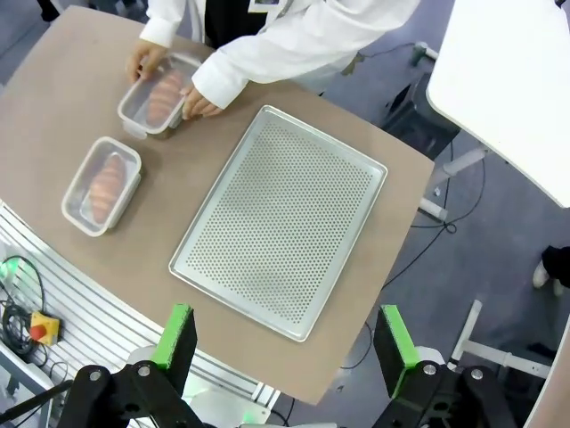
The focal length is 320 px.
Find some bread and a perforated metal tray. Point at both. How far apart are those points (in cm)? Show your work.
Bread: at (108, 185), depth ≈ 60.5 cm
Perforated metal tray: at (270, 238), depth ≈ 63.9 cm
Difference in the image plane ≈ 36.1 cm
Depth difference = 63.9 - 60.5 = 3.4 cm
Total distance = sqrt(difference in the image plane^2 + depth difference^2) = sqrt(36.1^2 + 3.4^2) = 36.3 cm
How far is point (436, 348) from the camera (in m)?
1.52
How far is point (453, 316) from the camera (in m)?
1.55
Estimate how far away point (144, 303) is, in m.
0.60
